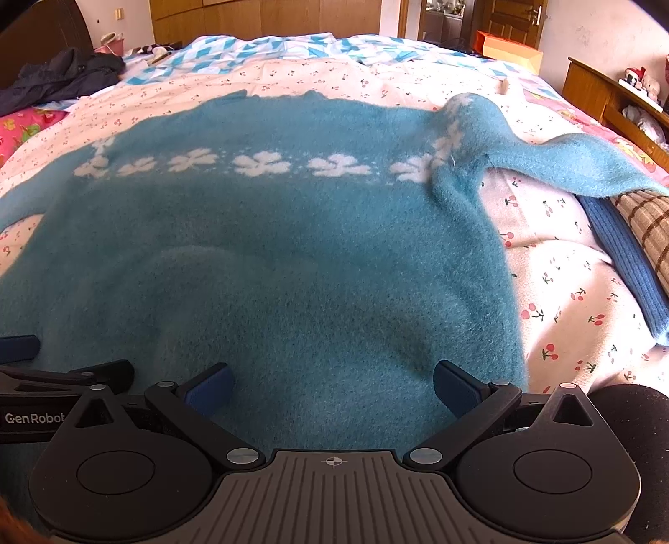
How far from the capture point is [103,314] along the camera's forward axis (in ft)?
0.52

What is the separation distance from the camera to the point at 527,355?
15.5 centimetres

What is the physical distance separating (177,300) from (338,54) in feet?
2.64

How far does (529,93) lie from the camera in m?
0.54

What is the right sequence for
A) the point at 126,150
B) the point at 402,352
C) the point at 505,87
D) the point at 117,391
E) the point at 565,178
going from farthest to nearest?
the point at 505,87
the point at 126,150
the point at 565,178
the point at 402,352
the point at 117,391

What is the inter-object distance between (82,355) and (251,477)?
16.5 cm

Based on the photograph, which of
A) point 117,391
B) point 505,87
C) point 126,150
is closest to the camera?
point 117,391

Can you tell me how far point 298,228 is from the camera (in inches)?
8.29

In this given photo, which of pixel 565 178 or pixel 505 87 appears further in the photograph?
pixel 505 87

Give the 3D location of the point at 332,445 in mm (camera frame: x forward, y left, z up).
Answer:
(125, 1, -68)

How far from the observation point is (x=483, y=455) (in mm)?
54

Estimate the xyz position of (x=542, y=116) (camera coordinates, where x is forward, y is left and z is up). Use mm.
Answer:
(358, -328, 274)

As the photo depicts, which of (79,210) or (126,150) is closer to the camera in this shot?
(79,210)

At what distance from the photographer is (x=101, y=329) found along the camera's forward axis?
152mm

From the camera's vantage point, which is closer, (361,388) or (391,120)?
(361,388)

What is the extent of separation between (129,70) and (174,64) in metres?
0.26

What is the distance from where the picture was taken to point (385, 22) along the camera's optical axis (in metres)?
1.70

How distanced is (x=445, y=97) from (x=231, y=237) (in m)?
0.43

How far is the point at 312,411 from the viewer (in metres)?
0.13

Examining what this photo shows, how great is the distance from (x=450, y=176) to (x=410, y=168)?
4.4 cm

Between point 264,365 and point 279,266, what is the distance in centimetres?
6.4

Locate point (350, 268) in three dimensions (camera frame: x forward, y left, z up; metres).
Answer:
(0.185, -0.009, 0.013)

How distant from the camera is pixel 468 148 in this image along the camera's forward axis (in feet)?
0.72
